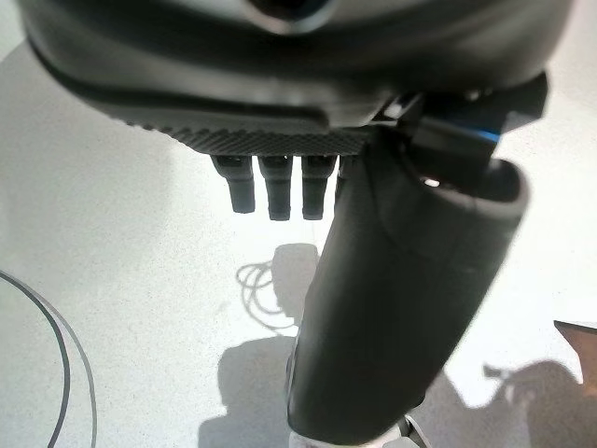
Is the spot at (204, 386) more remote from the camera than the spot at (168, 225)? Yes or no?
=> no
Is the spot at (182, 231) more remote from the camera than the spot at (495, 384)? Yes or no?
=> yes
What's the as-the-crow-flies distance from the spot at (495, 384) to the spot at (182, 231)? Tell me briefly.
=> 61.9 cm or so.
